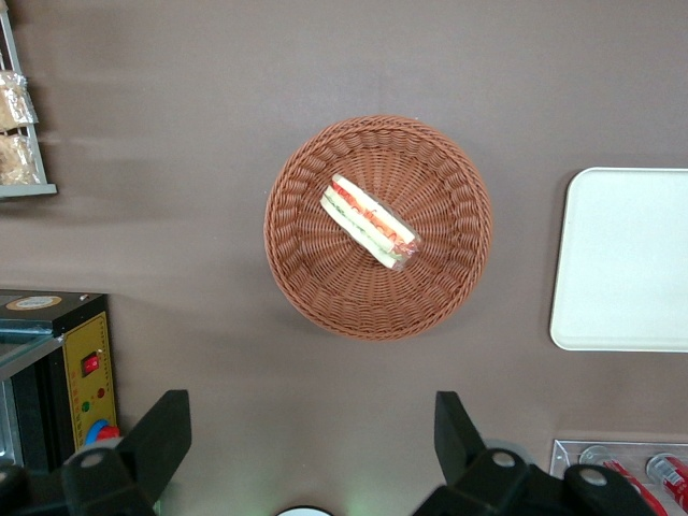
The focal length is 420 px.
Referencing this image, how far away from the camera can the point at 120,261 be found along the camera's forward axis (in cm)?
60.9

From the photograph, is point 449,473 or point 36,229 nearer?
point 449,473

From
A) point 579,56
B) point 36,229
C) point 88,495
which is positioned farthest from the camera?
point 36,229

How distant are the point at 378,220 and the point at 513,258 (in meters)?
0.234

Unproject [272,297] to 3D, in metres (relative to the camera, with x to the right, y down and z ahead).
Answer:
(-0.110, 0.050, 0.616)

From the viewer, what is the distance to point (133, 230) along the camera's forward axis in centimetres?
59.8

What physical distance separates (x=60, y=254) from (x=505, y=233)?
64.6 centimetres

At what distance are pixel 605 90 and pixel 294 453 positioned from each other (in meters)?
0.696

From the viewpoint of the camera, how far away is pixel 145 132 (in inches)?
22.37

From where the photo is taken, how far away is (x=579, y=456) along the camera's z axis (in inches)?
26.11

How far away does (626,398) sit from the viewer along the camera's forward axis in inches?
25.27

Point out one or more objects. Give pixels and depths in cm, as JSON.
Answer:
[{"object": "basket", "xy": [301, 280], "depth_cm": 57.8}, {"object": "sandwich", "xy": [369, 221], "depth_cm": 49.1}, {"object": "tray", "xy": [624, 258], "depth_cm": 59.2}]

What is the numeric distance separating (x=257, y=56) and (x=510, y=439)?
678 mm

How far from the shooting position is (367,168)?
0.558 meters

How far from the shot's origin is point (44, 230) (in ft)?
1.971

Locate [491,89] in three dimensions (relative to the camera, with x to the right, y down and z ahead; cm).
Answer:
(19.1, -23.0, 54.8)

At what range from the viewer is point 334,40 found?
53.8 centimetres
